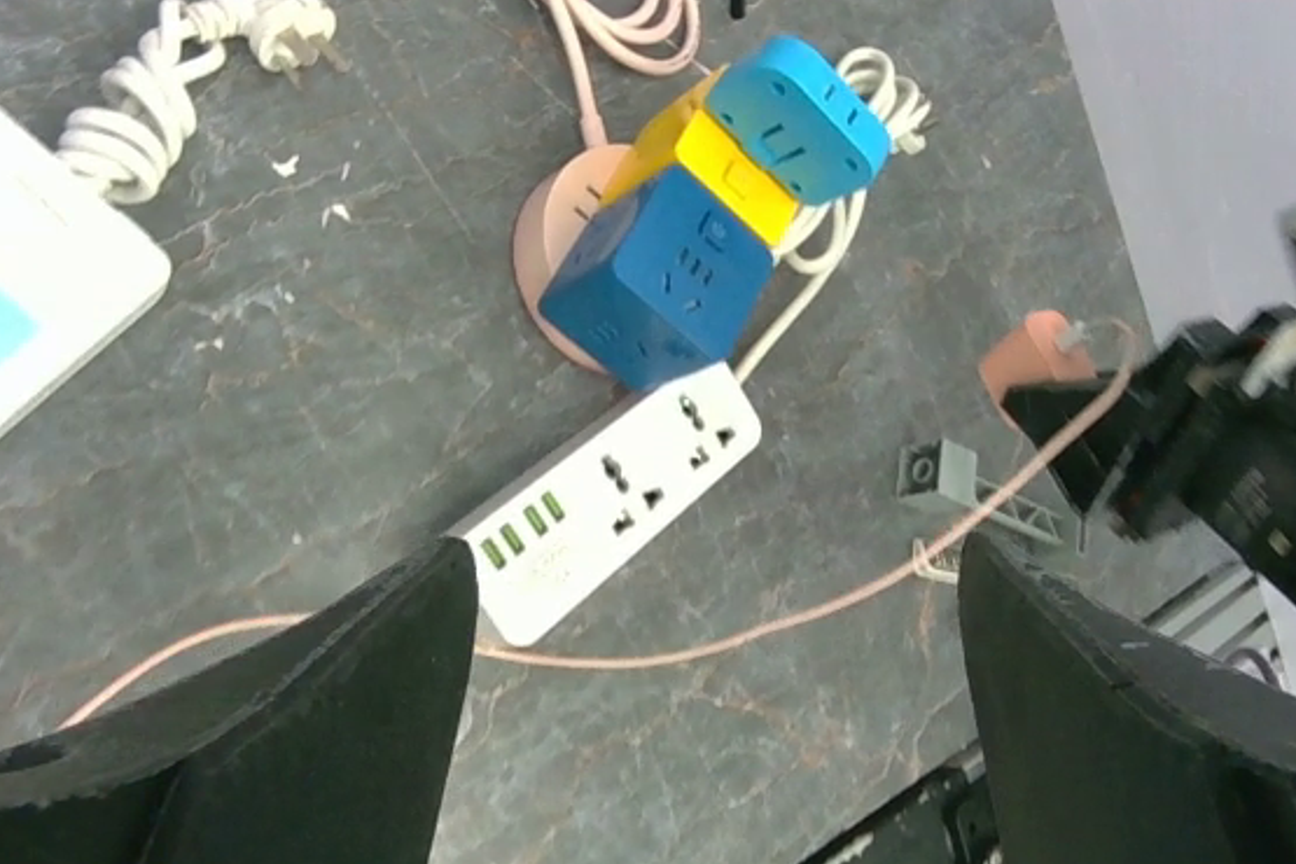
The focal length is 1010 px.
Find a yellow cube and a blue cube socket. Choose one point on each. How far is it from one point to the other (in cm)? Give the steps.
Yellow cube: at (685, 138), depth: about 39.4 cm
Blue cube socket: at (657, 286), depth: about 37.4 cm
Difference in the image plane: about 6.1 cm
Depth difference = 39.4 - 37.4 = 2.0 cm
Distance = sqrt(difference in the image plane^2 + depth difference^2) = sqrt(6.1^2 + 2.0^2) = 6.4 cm
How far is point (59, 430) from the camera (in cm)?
32.5
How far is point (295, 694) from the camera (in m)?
0.089
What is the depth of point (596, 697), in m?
0.425
